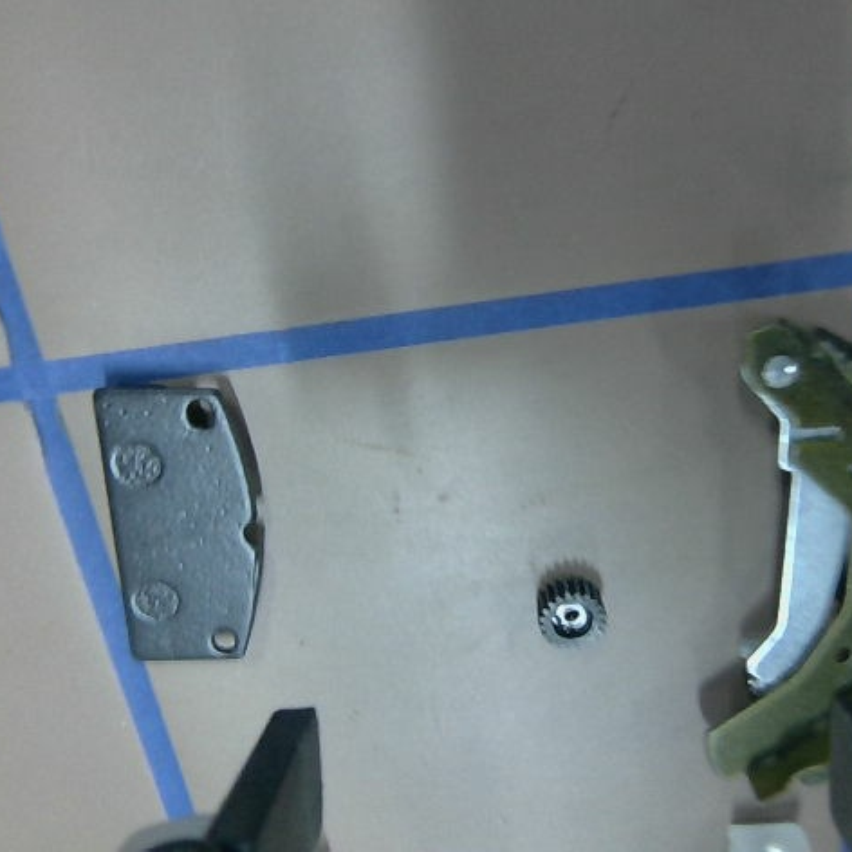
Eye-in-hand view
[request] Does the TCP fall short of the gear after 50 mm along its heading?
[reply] Yes
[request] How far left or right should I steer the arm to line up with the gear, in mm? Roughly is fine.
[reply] right by 9
